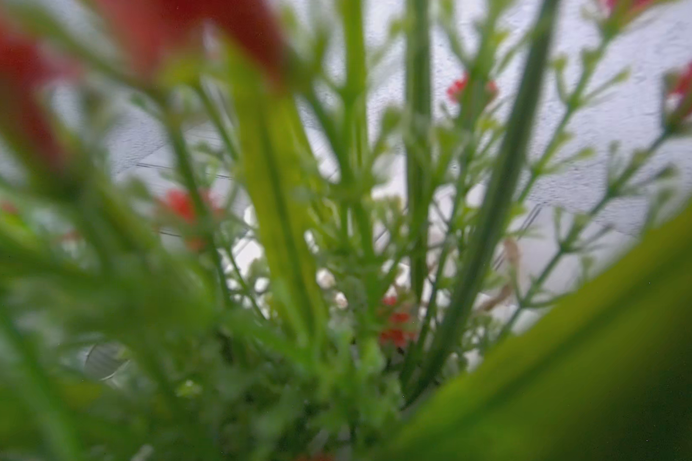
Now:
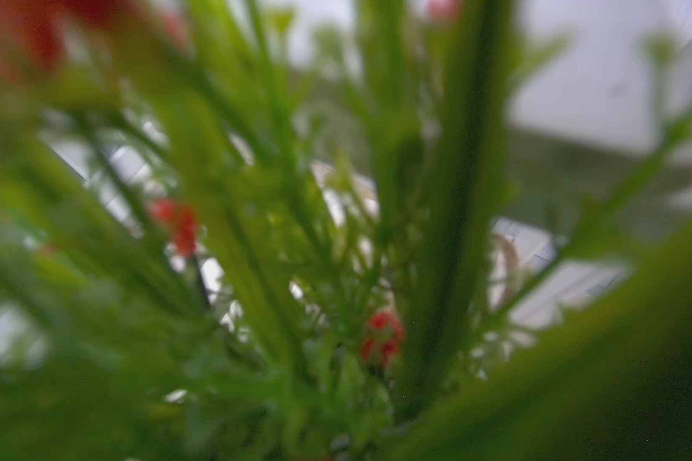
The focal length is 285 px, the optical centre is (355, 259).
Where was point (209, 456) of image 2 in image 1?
on the gripper
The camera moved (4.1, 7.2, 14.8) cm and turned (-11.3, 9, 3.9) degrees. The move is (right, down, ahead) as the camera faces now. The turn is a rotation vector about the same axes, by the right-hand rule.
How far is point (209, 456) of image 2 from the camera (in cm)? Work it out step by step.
Same point in image 1: it moves with the camera, so can't triangulate
Depth by eye ≈ 8.7 cm
